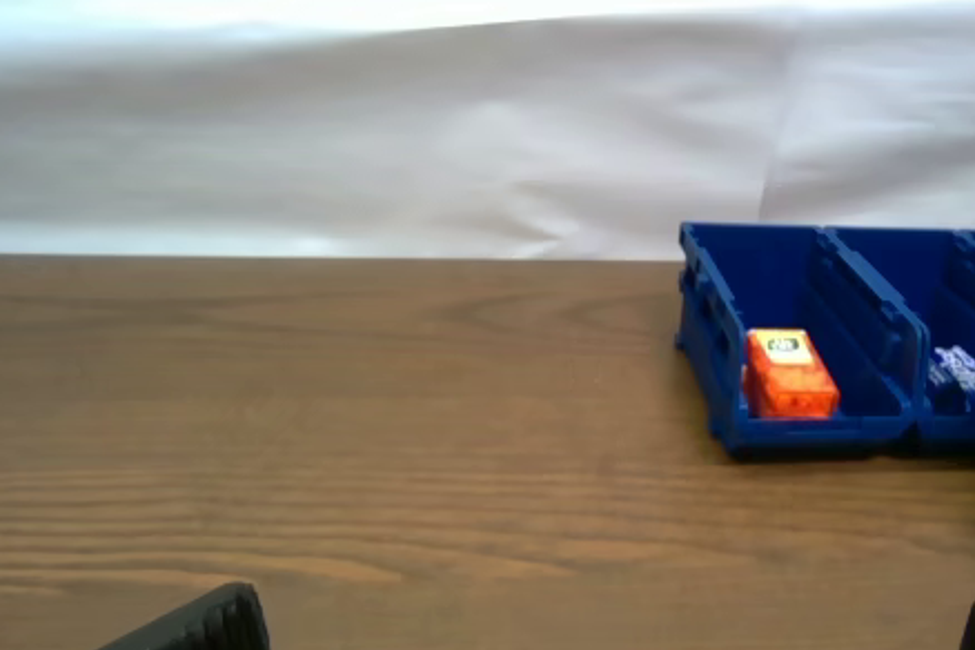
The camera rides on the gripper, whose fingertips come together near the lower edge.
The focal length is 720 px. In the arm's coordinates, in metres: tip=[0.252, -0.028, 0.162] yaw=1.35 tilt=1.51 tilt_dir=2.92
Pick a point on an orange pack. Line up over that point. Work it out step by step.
Orange pack: at (789, 388)
Spot straight below the gripper: below the image
Gap right in the image ~ 0.092 m
Gap up in the image ~ 0.273 m
Image right, in the arm's axes = (cos(yaw), sin(yaw)) = (cos(1.35), sin(1.35)) = (0.219, 0.976)
Image up, in the arm's axes = (-sin(yaw), cos(yaw)) = (-0.976, 0.219)
Move = gap right * image right + gap up * image up = 0.092 * (0.219, 0.976) + 0.273 * (-0.976, 0.219) = (-0.246, 0.150) m
Target = tip + move = (0.252, -0.028) + (-0.246, 0.150) = (0.006, 0.122) m
Distance to move = sqrt((-0.246)**2 + 0.150**2) = 0.288 m
Lined up before the move (within 0.02 m)? 0.288 >= 0.02, so no
